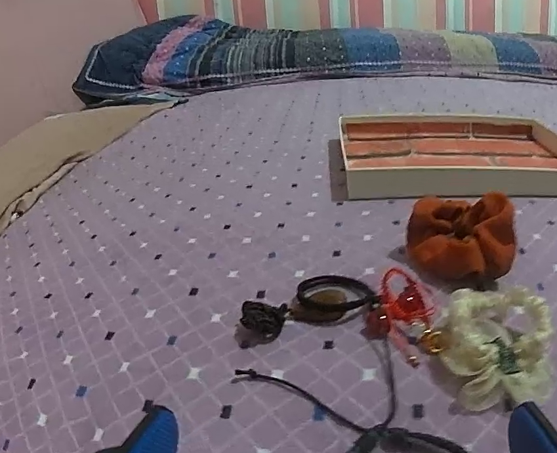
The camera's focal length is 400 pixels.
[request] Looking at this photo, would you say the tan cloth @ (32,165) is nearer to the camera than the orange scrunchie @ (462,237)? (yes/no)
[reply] No.
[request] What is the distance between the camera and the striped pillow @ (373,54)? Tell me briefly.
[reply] The camera is 1169 mm from the striped pillow @ (373,54).
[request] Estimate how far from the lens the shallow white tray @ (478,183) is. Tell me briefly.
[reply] The depth is 395 mm.
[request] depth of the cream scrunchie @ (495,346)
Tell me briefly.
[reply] It's 188 mm away.
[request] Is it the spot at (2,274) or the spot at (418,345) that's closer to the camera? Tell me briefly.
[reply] Looks like the spot at (418,345).
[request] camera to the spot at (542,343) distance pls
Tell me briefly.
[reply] Somewhere near 185 mm.
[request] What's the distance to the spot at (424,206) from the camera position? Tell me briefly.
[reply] Depth: 293 mm.
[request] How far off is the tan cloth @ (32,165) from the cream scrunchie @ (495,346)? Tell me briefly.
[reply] Just about 826 mm.
